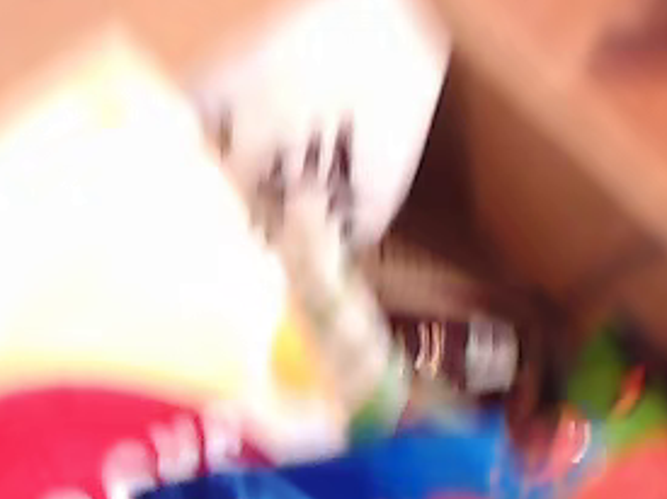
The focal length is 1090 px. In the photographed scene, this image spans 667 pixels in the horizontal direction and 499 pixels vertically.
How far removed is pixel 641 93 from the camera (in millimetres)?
258

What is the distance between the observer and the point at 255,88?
7.76 inches

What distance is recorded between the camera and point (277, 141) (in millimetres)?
194

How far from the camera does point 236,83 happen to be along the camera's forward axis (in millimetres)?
198

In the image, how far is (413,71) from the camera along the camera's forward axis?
0.647ft

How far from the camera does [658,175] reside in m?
0.250
